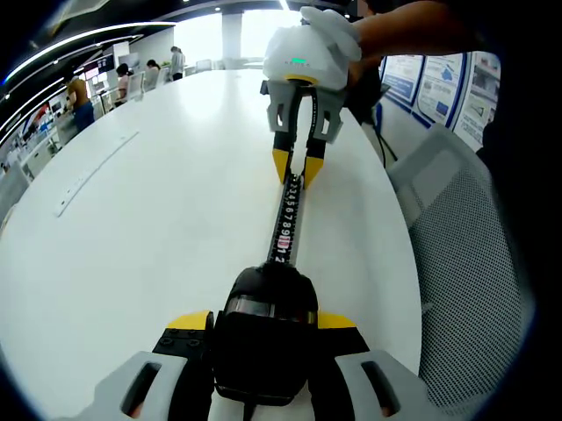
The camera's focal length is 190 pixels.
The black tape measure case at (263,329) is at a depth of 7.0 centimeters.
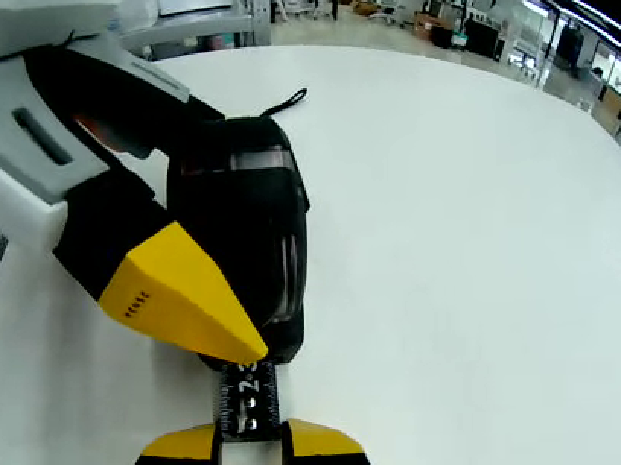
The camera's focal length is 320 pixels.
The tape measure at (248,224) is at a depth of 9.0 centimeters.
